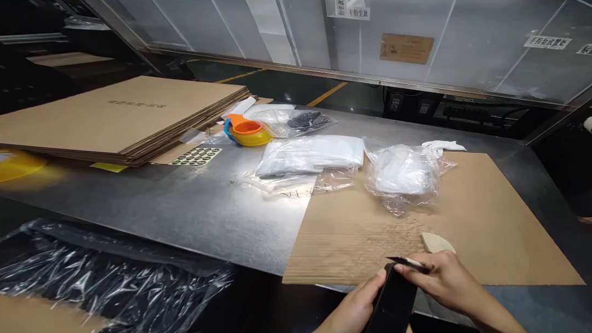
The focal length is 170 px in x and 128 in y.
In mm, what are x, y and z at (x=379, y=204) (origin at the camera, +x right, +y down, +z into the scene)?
(182, 119, 364)

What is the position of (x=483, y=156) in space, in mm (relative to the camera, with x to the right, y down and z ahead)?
(579, -46, 380)

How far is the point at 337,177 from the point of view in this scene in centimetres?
46.0

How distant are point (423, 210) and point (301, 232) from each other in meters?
0.273

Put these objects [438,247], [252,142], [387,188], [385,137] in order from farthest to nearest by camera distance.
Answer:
[252,142]
[385,137]
[387,188]
[438,247]

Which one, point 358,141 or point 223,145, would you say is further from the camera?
point 223,145

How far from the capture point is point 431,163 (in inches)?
14.32

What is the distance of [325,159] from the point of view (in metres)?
0.469

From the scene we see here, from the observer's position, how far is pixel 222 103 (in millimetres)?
800

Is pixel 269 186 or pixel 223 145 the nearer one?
pixel 269 186

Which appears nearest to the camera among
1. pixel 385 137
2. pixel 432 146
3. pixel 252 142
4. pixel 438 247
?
pixel 438 247

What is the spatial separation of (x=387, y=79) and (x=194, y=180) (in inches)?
26.50

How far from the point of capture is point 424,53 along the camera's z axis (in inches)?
15.63

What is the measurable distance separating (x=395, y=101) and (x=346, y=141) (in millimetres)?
536

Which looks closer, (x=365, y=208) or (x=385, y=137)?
(x=365, y=208)

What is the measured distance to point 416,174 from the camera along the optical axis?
12.89 inches

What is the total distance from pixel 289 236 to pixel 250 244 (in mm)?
72

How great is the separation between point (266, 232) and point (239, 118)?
1.604 feet

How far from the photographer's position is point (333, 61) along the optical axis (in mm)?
568

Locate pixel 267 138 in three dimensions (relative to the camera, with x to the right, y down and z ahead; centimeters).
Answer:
(-8.0, -12.0, 64.1)

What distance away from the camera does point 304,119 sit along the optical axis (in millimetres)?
620

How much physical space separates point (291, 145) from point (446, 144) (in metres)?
0.497

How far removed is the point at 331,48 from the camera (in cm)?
54.1
